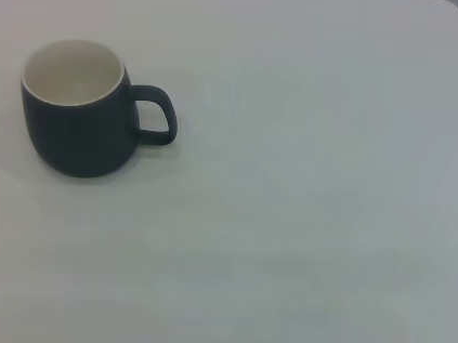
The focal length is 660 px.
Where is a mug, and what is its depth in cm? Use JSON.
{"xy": [79, 94], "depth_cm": 57.5}
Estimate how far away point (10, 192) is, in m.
0.569
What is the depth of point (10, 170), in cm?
58.0
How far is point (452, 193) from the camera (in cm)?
59.6
